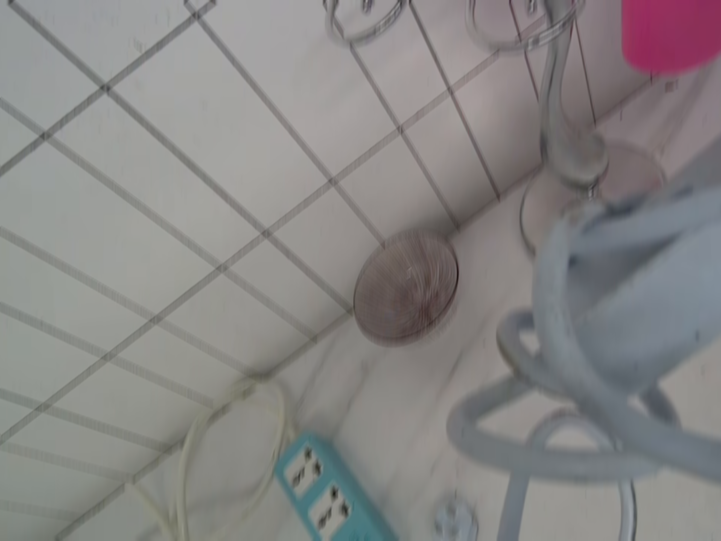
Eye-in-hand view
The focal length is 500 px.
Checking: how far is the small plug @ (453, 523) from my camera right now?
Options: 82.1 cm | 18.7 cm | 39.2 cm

39.2 cm

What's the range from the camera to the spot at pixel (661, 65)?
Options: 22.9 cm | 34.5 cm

34.5 cm

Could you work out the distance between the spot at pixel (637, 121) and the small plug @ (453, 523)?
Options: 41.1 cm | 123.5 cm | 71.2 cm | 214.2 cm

41.1 cm

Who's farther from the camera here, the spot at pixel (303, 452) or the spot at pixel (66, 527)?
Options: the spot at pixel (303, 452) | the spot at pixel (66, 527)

the spot at pixel (66, 527)

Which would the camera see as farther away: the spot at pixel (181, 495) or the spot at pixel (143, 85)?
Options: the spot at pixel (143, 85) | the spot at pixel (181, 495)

the spot at pixel (181, 495)

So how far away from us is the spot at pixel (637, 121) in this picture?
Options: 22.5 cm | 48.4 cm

48.4 cm

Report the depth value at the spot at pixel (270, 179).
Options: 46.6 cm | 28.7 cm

46.6 cm

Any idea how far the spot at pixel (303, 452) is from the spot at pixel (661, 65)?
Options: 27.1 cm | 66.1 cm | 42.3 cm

42.3 cm

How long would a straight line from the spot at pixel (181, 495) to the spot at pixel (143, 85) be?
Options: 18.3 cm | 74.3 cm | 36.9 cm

36.9 cm

